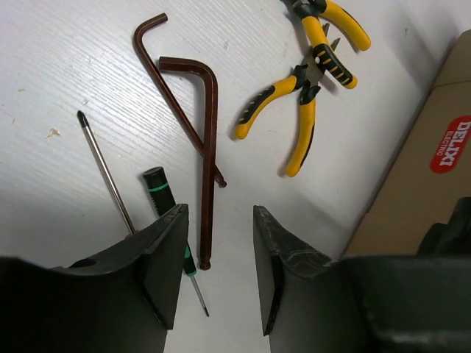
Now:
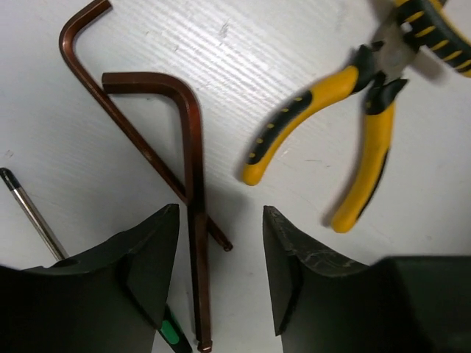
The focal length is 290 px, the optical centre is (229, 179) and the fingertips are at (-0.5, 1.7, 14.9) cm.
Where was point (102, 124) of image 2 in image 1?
[153, 90]
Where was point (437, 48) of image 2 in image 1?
[332, 70]
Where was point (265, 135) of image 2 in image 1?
[249, 108]
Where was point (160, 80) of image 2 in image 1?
[197, 64]
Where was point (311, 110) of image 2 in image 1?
[274, 96]
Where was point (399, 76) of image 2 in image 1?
[316, 84]
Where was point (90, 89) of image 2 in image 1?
[150, 66]
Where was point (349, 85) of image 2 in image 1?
[292, 85]
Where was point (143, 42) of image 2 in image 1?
[181, 44]
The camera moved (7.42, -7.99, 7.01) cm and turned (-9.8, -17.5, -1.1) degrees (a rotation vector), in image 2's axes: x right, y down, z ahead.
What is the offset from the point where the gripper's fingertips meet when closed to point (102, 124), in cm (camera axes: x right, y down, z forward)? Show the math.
Match in image 1: (153, 90)
Lens distortion: small
Without the rotation = (153, 90) rotated by (9.8, 17.5, 1.1) degrees = (244, 35)
Shift in x = 244 - 102 = 142 px
Pixels from centre = 244 - 229 = 15 px
Depth = (focal length * move right - pixels from centre * move ahead) / shift = (290 * 7.42 - 15 * 7.01) / 142 = (2151.8 - 105.15) / 142 = 2046.65 / 142 = 14.4 cm
Right of the camera = (x - centre x) * depth / focal length = (102 - 229) * 14.4 / 290 = -6.3 cm
Down from the camera = (y - centre y) * depth / focal length = (124 - 179) * 14.4 / 290 = -2.7 cm
From the fingertips = (right, down, depth) - fingertips = (-6.3, -2.7, 14.4) - (-0.5, 1.7, 14.9) = (-5.8, -4.4, -0.5) cm
Between the fingers? no
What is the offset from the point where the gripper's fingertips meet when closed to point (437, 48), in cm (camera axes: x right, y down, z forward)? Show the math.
Match in image 1: (332, 70)
Lens distortion: small
Without the rotation = (332, 70) rotated by (9.8, 17.5, 1.1) degrees = (469, -17)
Shift in y = -17 - 48 = -65 px
Pixels from centre = -17 - 179 = -196 px
Depth = (focal length * move down - pixels from centre * move ahead) / shift = (290 * (-7.99) - (-196) * 7.01) / (-65) = (-2317.1 - (-1373.96)) / (-65) = -943.14 / (-65) = 14.5 cm
Right of the camera ~ 10.5 cm
Down from the camera ~ -6.7 cm
From the fingertips = (right, down, depth) - fingertips = (10.5, -6.7, 14.5) - (-0.5, 1.7, 14.9) = (11.0, -8.4, -0.4) cm
Between the fingers? no
